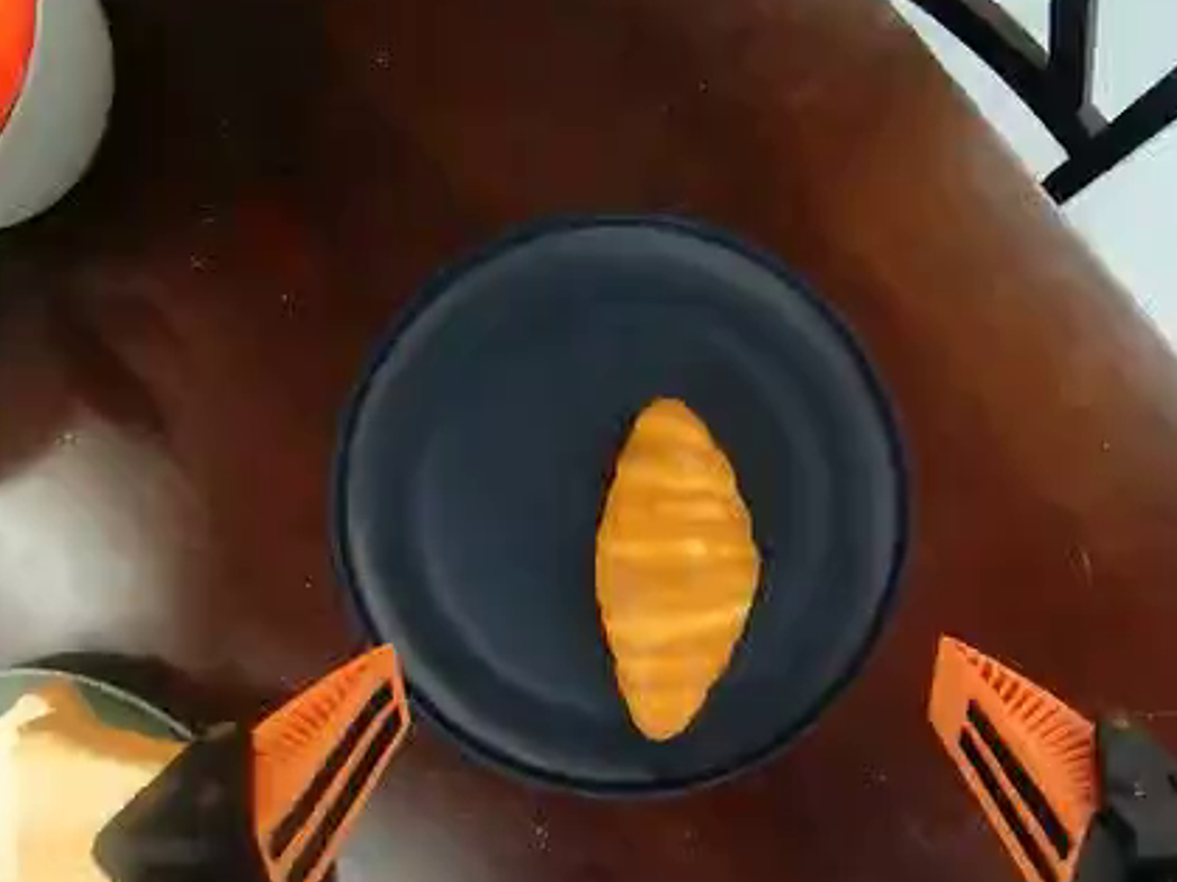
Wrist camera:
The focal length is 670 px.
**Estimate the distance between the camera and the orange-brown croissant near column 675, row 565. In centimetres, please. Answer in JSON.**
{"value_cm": 26.6}

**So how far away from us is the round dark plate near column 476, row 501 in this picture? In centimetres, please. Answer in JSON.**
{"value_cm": 31.4}

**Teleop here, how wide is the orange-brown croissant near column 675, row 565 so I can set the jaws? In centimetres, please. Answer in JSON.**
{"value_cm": 6.9}

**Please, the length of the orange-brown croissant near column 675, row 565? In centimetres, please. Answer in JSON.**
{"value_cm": 14.2}

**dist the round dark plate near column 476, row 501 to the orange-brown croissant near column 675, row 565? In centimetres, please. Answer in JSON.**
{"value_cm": 10.8}

